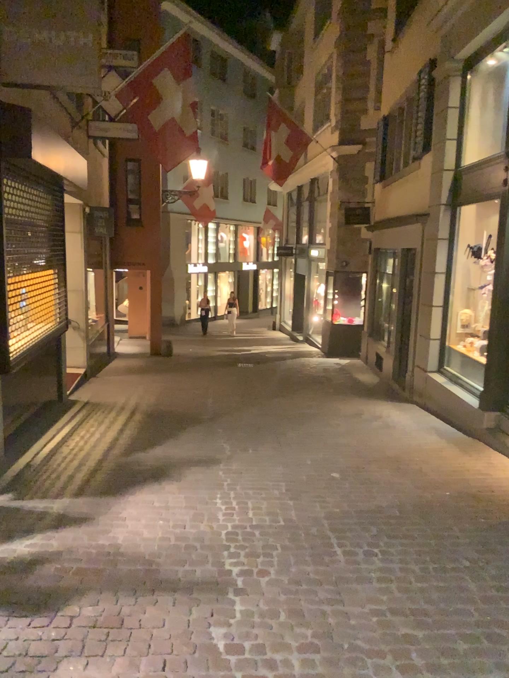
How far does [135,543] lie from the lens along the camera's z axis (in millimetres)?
3465

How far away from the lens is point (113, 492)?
4.31 metres

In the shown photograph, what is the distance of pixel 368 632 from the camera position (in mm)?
2645

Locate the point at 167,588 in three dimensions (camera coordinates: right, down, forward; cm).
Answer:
(-45, 135, 296)

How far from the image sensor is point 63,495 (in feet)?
13.9

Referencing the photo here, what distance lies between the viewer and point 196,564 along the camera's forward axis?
324cm

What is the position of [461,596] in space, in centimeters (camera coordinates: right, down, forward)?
(110, 140, 299)

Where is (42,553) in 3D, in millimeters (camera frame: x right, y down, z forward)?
(-1231, 1296, 3289)

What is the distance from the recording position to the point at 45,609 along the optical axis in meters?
2.73

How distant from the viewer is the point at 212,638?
256 cm

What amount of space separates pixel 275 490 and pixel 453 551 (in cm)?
146

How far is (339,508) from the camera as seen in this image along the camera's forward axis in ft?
13.6

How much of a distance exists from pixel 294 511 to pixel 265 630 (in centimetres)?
147

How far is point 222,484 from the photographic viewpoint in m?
4.57
